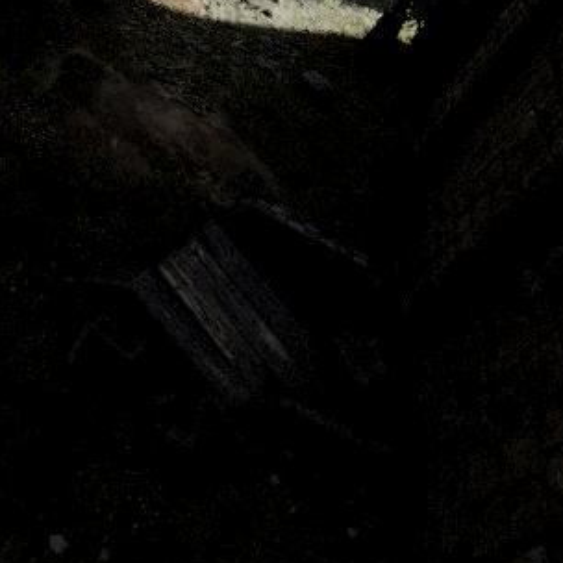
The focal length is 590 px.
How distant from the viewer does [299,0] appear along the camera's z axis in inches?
629

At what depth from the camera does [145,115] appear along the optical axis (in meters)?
9.36

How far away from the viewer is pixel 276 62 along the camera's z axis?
13.1 meters

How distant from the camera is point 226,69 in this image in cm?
1193

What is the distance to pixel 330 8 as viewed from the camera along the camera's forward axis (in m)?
16.6

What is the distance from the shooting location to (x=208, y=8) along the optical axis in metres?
13.1

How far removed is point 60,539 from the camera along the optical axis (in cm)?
537

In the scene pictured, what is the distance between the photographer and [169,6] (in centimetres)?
1242

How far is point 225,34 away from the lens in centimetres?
1279
